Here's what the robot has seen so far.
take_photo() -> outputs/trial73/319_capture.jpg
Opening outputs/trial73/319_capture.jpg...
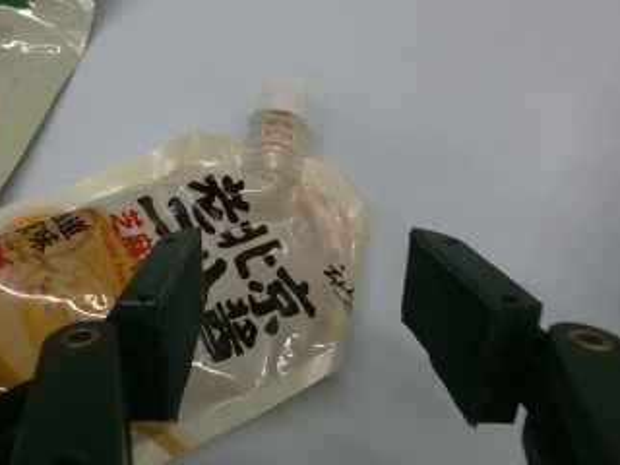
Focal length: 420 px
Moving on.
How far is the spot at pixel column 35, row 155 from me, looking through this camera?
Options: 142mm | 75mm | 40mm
142mm
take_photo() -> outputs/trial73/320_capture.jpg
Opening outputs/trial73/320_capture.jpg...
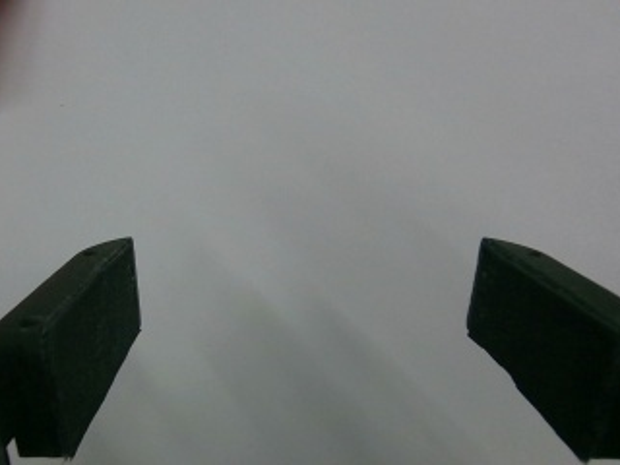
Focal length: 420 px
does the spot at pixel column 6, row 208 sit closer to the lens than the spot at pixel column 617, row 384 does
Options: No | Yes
No
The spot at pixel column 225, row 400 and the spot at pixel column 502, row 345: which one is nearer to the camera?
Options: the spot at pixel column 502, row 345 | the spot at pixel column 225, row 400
the spot at pixel column 502, row 345
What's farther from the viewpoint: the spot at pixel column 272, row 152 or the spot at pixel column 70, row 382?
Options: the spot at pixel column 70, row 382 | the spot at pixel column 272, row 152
the spot at pixel column 272, row 152
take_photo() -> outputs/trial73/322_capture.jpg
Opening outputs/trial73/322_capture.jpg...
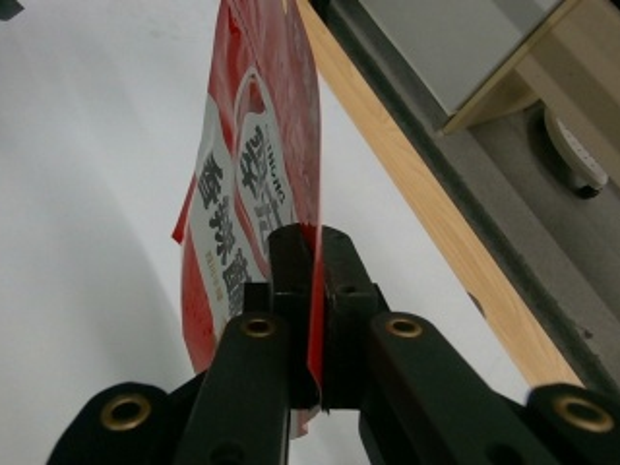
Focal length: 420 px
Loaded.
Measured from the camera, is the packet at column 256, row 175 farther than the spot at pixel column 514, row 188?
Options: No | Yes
No
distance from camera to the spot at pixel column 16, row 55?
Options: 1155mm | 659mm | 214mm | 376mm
376mm
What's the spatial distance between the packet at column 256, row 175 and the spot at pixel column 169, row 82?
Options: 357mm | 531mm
357mm
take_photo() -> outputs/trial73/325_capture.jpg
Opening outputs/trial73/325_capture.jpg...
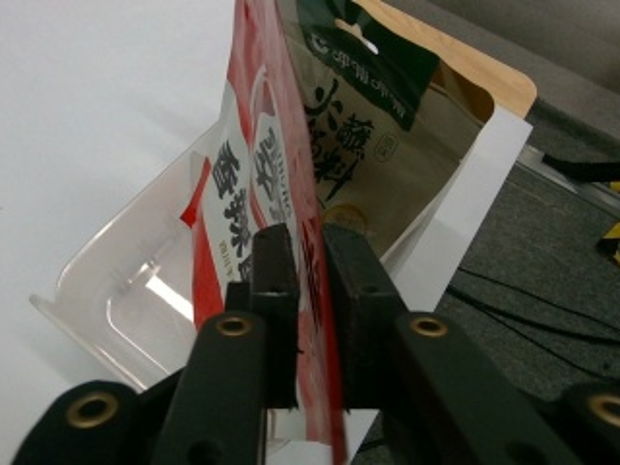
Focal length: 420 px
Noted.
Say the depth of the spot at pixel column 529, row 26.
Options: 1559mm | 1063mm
1559mm
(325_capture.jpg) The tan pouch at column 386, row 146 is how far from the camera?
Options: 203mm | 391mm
203mm
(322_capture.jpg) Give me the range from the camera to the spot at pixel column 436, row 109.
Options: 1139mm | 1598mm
1598mm
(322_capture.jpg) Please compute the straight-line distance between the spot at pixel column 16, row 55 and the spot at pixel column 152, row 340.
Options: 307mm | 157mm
307mm
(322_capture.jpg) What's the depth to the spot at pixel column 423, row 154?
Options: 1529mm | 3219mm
1529mm
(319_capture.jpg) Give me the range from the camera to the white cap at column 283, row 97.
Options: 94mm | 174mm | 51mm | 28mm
174mm
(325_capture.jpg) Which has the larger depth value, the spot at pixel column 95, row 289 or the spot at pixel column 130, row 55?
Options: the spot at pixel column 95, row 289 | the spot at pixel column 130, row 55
the spot at pixel column 130, row 55
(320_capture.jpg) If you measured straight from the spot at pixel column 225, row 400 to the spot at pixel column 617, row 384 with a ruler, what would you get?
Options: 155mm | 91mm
91mm
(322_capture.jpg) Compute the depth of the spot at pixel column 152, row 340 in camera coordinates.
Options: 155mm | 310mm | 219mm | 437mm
310mm
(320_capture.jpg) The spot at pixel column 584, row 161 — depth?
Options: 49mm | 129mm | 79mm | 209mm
209mm
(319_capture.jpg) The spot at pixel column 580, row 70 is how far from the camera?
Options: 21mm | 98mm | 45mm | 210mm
210mm
